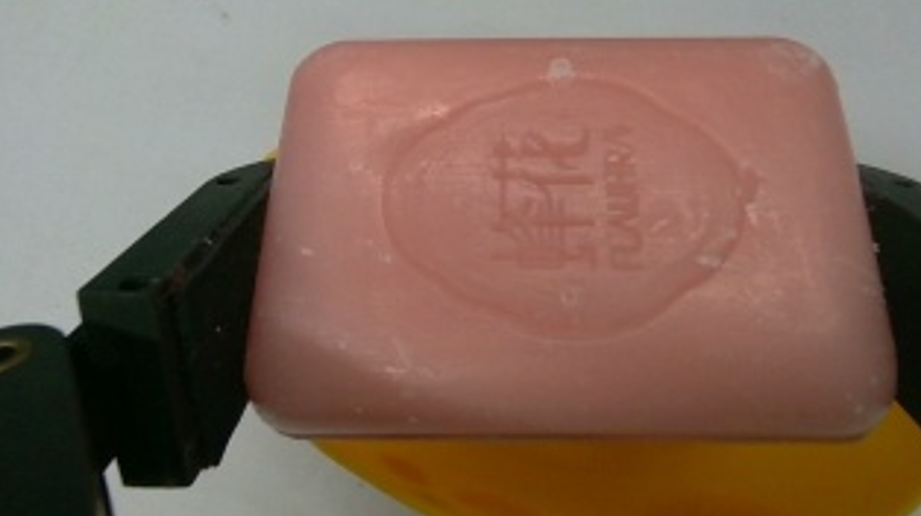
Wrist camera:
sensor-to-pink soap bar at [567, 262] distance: 0.074 metres.
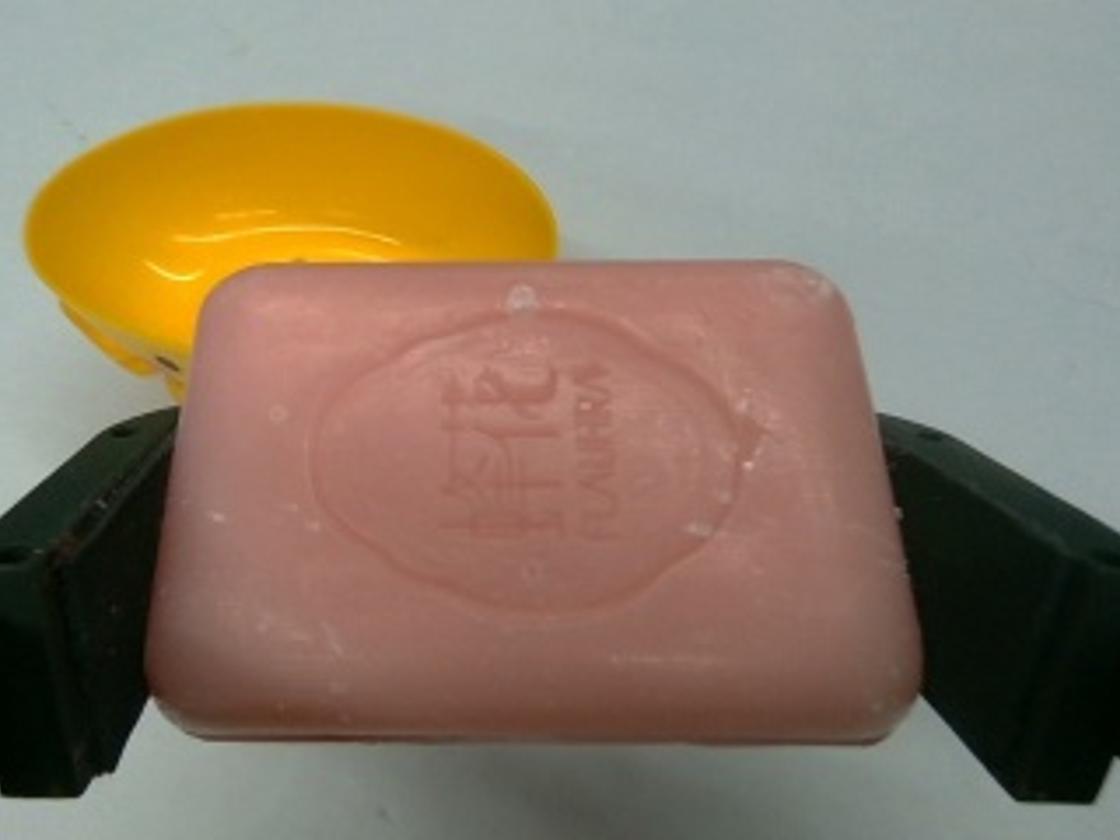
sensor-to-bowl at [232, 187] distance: 0.198 metres.
